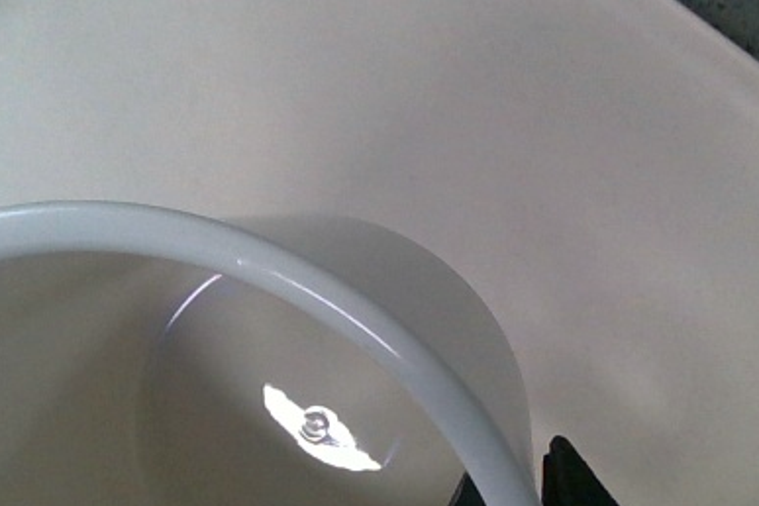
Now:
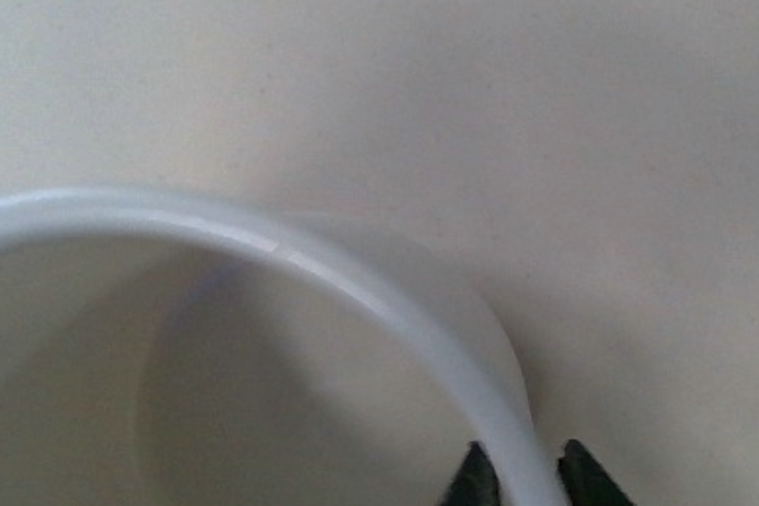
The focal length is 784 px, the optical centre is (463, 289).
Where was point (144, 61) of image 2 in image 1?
[105, 182]
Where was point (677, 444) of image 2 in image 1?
[561, 365]
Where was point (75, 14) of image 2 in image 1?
[49, 161]
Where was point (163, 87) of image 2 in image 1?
[123, 197]
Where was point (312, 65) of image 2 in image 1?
[228, 156]
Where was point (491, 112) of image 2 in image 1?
[364, 158]
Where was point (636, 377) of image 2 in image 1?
[517, 323]
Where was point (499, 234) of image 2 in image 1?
[390, 243]
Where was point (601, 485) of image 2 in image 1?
on the gripper
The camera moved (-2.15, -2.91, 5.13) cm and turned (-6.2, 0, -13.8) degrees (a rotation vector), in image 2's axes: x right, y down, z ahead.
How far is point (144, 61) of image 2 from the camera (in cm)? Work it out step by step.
Match in image 1: (105, 182)
Lens distortion: small
With the camera's turn undone = (105, 182) rotated by (6.2, 0, 13.8) degrees = (143, 9)
Shift in y = 9 - 61 = -52 px
Pixels from centre = 9 - 289 = -280 px
Depth = (focal length · move down - pixels from centre · move ahead) / shift = (784 · (-2.91) - (-280) · 5.13) / (-52) = (-2281.44 - (-1436.4)) / (-52) = -845.04 / (-52) = 16.3 cm
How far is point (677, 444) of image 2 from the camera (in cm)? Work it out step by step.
Match in image 1: (561, 365)
Lens distortion: small
With the camera's turn undone = (561, 365) rotated by (6.2, 0, 13.8) degrees = (550, 302)
Shift in y = 302 - 444 = -142 px
Pixels from centre = 302 - 289 = 13 px
Depth = (focal length · move down - pixels from centre · move ahead) / shift = (784 · (-2.91) - 13 · 5.13) / (-142) = (-2281.44 - 66.69) / (-142) = -2348.13 / (-142) = 16.5 cm
